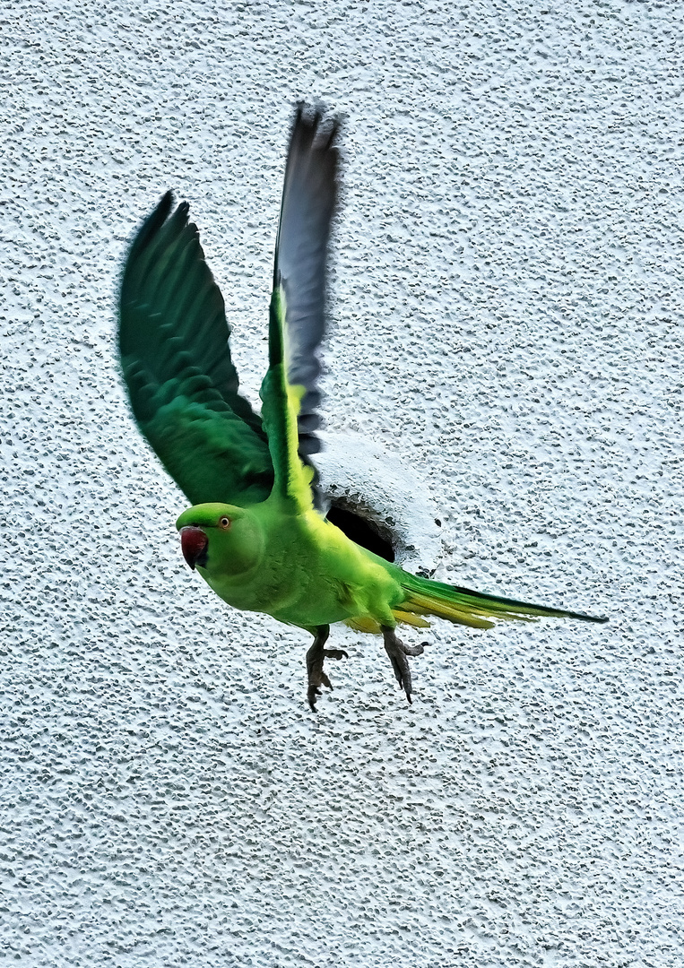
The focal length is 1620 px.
camera to the green parrot at 269,448 distance pls
a) 19.8 centimeters
b) 79.2 centimeters
c) 39.6 centimeters
b

camera to point 272,558 distance pls
a) 79.9 centimeters
b) 28.3 centimeters
c) 134.2 centimeters
d) 47.6 centimeters
a

camera to point 142,653 distance pls
a) 63.7 centimeters
b) 94.1 centimeters
b

